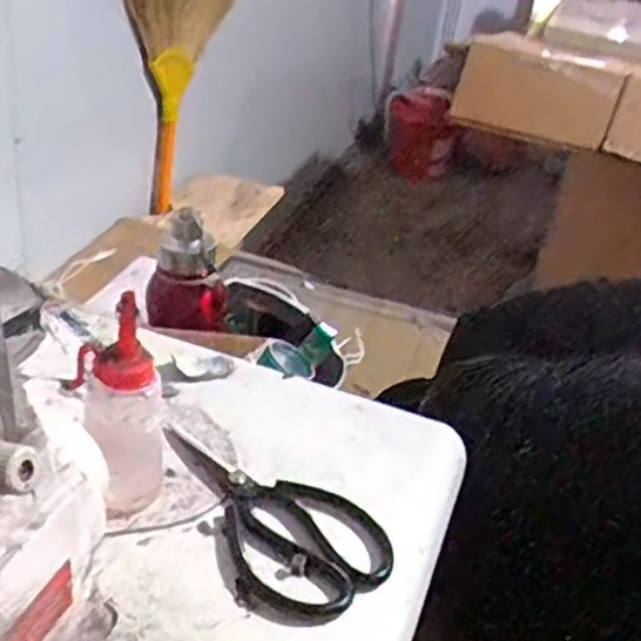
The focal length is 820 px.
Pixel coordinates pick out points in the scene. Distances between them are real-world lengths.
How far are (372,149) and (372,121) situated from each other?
0.085 metres

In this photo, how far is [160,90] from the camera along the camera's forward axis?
4.338 feet

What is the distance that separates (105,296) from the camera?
122.2 cm

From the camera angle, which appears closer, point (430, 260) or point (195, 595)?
point (195, 595)

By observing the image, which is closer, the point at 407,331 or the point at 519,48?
the point at 407,331

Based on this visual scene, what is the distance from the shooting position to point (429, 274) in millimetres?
2417

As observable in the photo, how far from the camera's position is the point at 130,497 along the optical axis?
1.744ft

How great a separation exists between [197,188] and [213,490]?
3.737 ft

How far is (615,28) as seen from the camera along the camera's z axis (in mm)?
1463

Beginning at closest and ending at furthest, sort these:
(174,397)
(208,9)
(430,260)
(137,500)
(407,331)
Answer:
(137,500) < (174,397) < (407,331) < (208,9) < (430,260)

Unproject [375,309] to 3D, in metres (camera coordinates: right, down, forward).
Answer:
(0.077, -0.016, 1.161)

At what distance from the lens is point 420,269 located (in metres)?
2.426

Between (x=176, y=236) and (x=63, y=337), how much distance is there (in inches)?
7.10

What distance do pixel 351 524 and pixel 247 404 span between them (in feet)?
0.442

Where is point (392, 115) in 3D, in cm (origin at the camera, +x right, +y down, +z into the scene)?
(20.3, -57.6, 232.7)

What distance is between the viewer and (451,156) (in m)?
1.992

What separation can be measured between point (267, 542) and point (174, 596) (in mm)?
69

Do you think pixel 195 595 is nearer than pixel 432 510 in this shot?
Yes

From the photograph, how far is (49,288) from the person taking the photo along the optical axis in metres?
1.213

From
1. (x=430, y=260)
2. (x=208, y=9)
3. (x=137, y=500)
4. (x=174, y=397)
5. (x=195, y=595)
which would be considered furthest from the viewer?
(x=430, y=260)

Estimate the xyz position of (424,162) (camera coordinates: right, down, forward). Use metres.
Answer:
(0.268, -0.407, 2.133)

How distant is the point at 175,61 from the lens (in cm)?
130.1

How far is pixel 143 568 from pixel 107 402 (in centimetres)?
10.5
